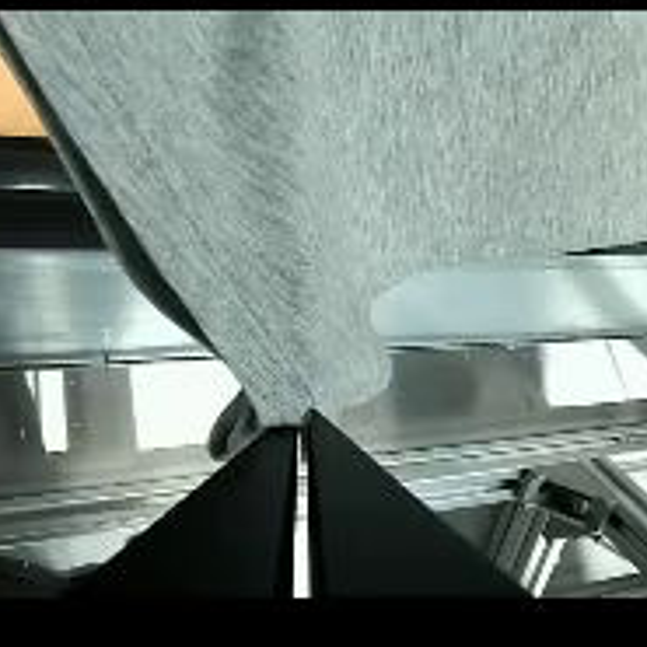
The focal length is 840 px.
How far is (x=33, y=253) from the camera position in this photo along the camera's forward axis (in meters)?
0.249

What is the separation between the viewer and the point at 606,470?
38.3cm

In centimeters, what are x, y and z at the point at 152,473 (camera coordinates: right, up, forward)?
(-6.3, -5.5, 30.5)

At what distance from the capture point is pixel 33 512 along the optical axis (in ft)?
0.941

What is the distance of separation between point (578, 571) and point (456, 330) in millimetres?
177

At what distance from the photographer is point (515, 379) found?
1.209ft

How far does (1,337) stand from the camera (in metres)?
0.256

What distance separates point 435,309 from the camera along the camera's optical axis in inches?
12.85

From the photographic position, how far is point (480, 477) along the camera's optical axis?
1.215 ft

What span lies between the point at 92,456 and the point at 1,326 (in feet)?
0.201

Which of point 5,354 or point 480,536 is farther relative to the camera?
point 480,536

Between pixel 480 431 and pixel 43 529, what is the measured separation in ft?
0.624

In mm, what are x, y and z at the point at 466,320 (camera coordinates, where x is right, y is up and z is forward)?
(57, 1, 337)

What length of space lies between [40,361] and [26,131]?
73mm

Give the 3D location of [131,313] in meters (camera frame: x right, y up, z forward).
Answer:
(-0.062, 0.003, 0.270)

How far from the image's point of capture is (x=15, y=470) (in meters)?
0.281

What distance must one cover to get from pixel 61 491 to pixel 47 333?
64 millimetres

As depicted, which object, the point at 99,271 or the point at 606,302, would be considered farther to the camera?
the point at 606,302

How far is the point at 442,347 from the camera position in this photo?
339mm

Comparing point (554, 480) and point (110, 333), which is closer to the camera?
point (110, 333)

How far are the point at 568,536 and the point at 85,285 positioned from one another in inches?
9.69
